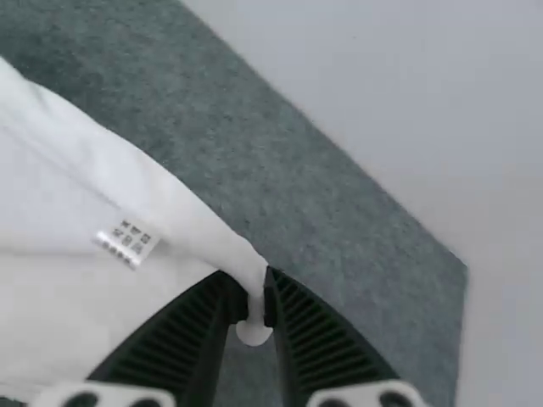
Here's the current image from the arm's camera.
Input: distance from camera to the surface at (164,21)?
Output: In this image, the depth of the surface at (164,21) is roughly 17.2 inches.
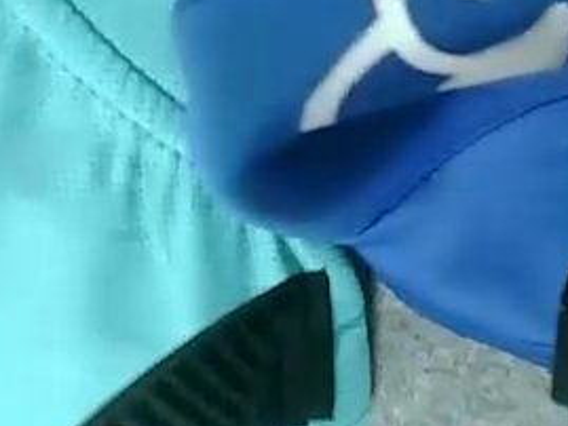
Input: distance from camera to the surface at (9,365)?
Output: In this image, the depth of the surface at (9,365) is roughly 6.9 inches.
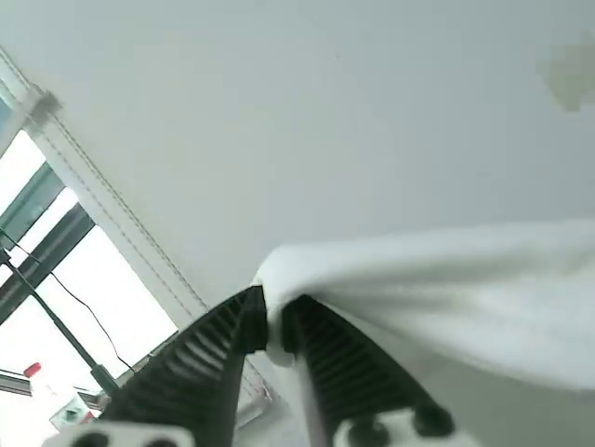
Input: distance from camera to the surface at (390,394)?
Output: In this image, the depth of the surface at (390,394) is roughly 3.4 inches.
